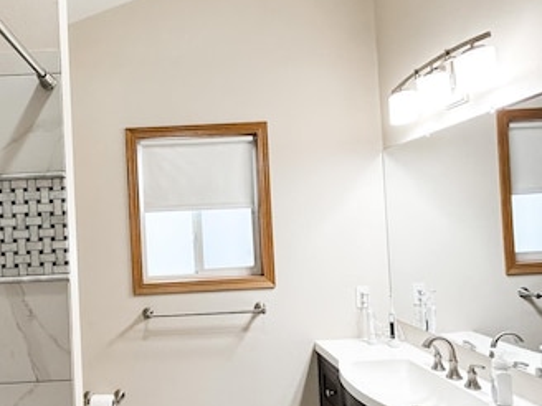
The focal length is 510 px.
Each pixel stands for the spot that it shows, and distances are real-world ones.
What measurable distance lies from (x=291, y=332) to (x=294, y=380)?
253 mm

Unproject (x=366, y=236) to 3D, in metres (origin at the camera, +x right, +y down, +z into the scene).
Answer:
(0.49, 0.19, 2.92)

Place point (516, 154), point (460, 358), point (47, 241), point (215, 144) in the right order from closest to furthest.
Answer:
1. point (47, 241)
2. point (516, 154)
3. point (460, 358)
4. point (215, 144)

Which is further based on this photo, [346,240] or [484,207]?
[346,240]

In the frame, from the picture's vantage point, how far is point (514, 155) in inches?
76.3

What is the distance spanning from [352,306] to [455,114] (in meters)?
1.11

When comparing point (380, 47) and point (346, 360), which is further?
point (380, 47)

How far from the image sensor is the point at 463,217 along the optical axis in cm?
226

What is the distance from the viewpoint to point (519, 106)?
190cm

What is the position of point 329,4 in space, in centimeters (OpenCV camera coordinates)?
(29, -109, 296)

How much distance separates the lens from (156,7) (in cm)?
276

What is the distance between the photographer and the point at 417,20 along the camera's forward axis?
2.56m

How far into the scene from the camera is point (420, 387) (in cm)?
230

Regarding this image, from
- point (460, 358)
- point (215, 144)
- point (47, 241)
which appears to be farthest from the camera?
point (215, 144)

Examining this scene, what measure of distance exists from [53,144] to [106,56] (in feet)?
4.70

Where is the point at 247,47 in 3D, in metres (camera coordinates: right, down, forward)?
(-0.15, -0.85, 2.85)

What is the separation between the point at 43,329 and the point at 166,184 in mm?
1460

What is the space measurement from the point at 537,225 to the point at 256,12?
1.78m

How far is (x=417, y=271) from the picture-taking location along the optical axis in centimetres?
262

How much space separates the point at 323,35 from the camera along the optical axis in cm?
293

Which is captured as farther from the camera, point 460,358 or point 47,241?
point 460,358

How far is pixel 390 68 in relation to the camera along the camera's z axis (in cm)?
284

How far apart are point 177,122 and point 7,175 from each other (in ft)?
4.69
